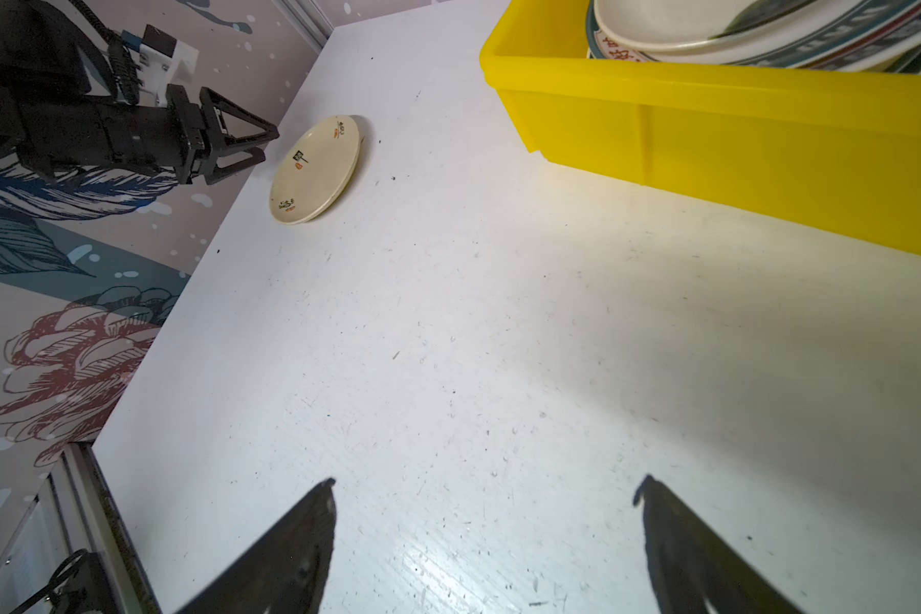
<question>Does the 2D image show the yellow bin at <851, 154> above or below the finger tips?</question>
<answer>above</answer>
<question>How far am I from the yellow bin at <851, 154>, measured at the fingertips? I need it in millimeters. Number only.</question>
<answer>194</answer>
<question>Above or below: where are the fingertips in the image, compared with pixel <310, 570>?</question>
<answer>above</answer>
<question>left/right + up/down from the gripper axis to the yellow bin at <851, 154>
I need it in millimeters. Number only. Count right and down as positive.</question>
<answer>[152, -75]</answer>
